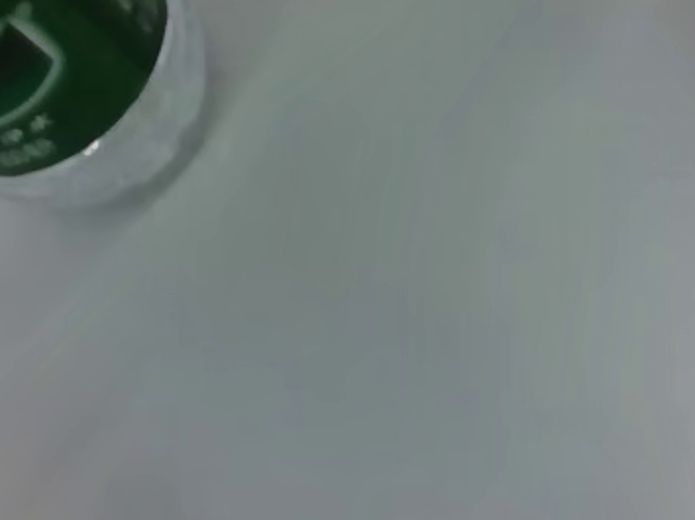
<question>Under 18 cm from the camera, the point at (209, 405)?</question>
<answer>no</answer>
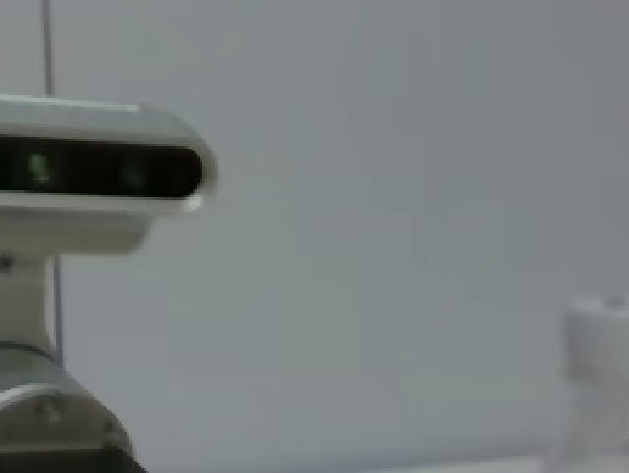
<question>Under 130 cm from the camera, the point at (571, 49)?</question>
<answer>yes</answer>
